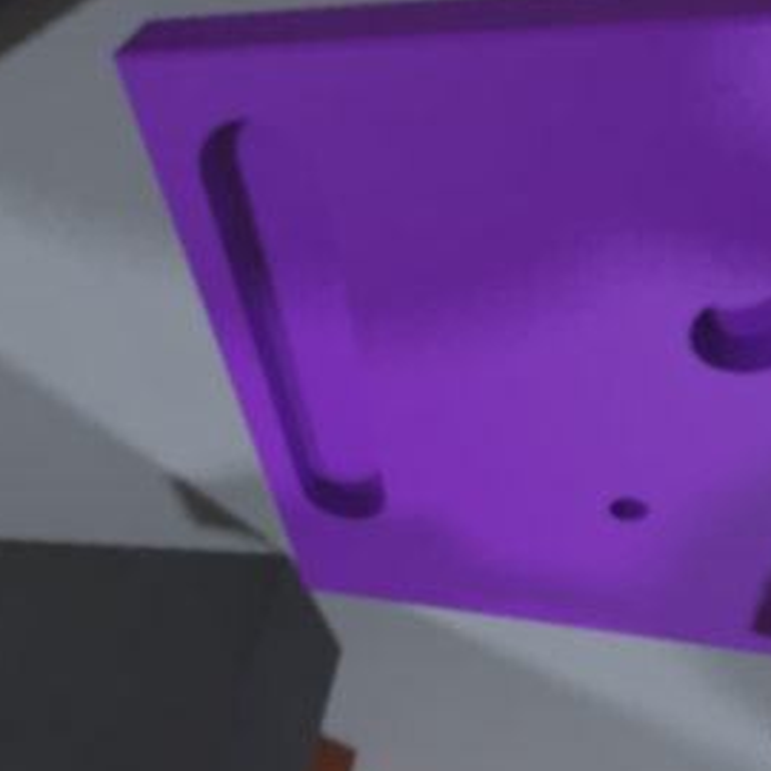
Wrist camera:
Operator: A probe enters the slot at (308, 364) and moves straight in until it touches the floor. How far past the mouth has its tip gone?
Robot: approx. 0.5 centimeters
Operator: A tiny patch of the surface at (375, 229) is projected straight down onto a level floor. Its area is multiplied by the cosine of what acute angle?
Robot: approx. 0 deg
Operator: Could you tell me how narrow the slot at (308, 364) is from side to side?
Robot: approx. 1.2 centimeters
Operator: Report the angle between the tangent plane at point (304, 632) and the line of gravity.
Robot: approx. 0 deg
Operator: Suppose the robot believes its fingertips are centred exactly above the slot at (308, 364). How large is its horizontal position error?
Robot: approx. 3.9 centimeters
